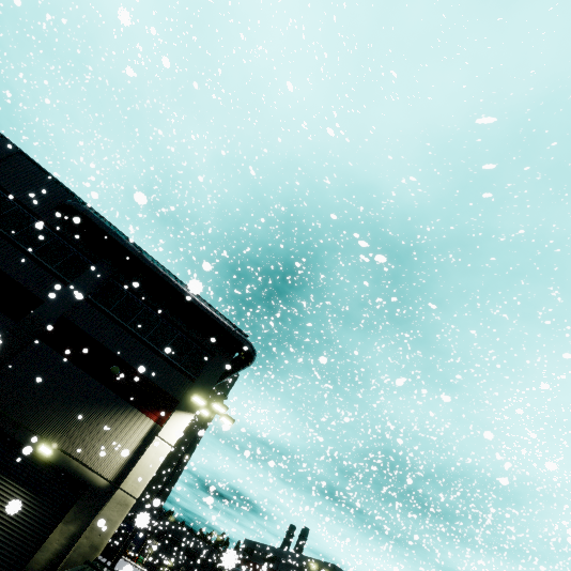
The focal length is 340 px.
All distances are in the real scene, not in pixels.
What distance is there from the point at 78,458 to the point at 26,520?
2.57m

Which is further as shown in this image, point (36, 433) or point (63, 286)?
point (63, 286)

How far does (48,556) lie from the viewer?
1251 centimetres

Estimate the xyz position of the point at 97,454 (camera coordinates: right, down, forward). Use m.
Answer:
(-8.29, 7.55, 14.73)

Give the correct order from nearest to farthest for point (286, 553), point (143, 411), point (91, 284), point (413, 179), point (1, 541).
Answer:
point (413, 179) → point (1, 541) → point (143, 411) → point (91, 284) → point (286, 553)

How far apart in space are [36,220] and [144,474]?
45.3 ft

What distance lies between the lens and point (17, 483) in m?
13.3

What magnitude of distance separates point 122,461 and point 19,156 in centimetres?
1687

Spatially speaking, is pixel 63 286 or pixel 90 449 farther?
pixel 63 286

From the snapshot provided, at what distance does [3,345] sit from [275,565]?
46216 mm

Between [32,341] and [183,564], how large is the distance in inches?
3249

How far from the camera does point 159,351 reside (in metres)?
18.2

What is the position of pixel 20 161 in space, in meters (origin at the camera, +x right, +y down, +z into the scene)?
(-14.21, -6.52, 18.90)

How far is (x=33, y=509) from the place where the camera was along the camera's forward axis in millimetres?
13139

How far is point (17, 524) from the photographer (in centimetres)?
1272

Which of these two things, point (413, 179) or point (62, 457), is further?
point (62, 457)

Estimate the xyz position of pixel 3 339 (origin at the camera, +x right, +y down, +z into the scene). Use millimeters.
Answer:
(-12180, 2407, 14744)

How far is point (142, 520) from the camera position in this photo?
3193mm

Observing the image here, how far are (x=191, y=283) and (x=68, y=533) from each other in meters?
15.7

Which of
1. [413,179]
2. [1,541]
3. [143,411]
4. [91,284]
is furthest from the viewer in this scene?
[91,284]

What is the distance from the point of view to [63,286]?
17171 mm

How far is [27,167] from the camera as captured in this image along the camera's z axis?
62.1 ft

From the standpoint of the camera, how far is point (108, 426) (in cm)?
1543
